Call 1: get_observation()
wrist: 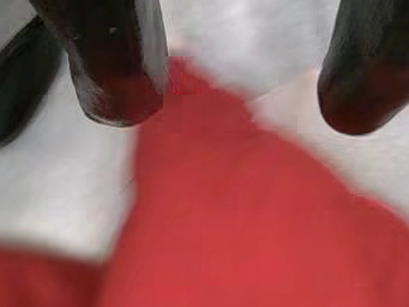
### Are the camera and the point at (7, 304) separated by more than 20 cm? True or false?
true

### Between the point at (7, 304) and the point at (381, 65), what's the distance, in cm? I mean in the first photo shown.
about 28.8 cm

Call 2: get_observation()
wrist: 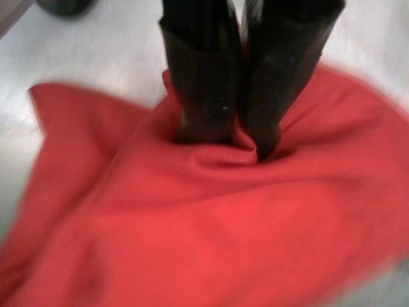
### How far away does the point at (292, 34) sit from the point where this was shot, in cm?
about 5.6 cm

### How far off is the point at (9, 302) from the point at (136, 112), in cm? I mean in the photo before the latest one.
about 25.3 cm

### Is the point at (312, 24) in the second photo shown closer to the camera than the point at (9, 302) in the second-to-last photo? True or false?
true

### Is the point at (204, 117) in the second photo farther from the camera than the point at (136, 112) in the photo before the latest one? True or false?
false

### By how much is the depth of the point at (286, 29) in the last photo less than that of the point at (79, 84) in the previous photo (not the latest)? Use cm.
2.3 cm

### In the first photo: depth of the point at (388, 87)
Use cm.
about 7.7 cm

